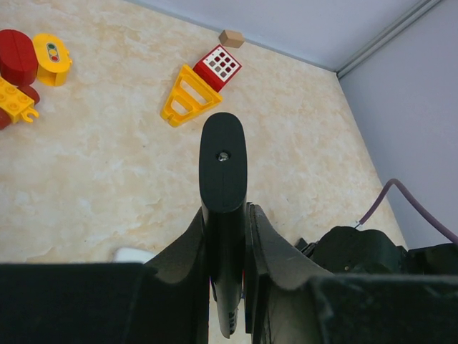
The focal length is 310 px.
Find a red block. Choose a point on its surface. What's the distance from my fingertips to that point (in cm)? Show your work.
Where the fingertips would meet: at (232, 212), depth ≈ 14.9 cm
Red block: at (16, 54), depth ≈ 38.0 cm
Ahead = object depth - fingertip depth = 38.0 - 14.9 = 23.1 cm
Right of the fingertips ≈ -26.9 cm
Down from the fingertips ≈ -16.6 cm
Total distance = √(ahead² + right² + down²) = √(23.1² + (-26.9)² + (-16.6)²) = 39.2 cm
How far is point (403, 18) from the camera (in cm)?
82.6
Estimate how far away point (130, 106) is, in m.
0.483
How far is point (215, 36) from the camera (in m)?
0.683
